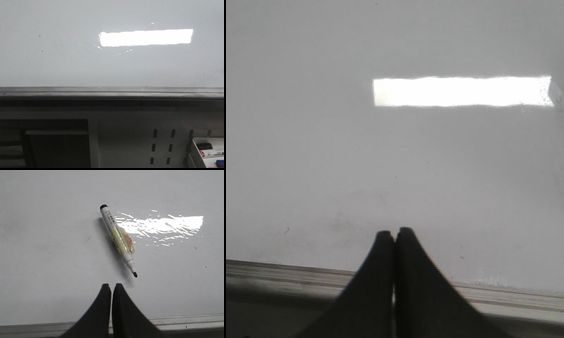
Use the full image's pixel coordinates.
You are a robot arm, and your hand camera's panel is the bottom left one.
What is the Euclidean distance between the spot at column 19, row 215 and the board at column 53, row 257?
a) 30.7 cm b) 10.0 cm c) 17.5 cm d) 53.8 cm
b
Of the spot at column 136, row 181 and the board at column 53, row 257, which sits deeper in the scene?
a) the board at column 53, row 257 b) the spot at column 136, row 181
b
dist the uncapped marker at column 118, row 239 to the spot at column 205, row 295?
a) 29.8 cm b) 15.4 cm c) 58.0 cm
b
